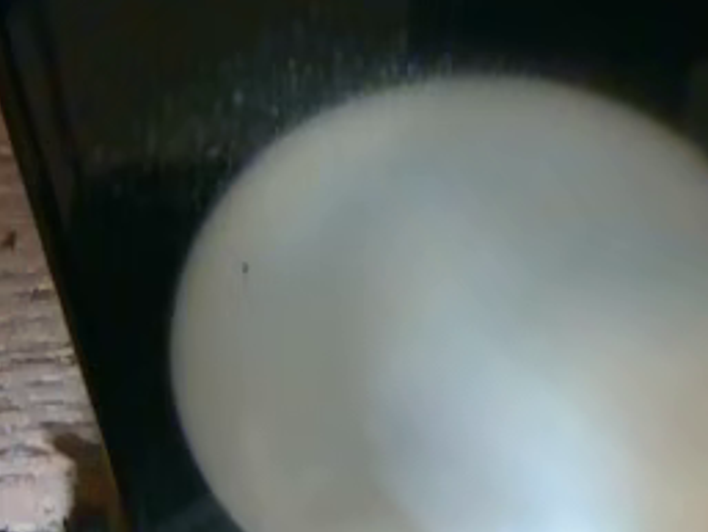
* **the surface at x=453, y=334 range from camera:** 77 mm
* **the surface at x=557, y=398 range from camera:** 77 mm
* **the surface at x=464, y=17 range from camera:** 70 mm
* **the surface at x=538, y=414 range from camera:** 78 mm
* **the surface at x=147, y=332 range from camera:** 85 mm
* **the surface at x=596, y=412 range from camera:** 77 mm
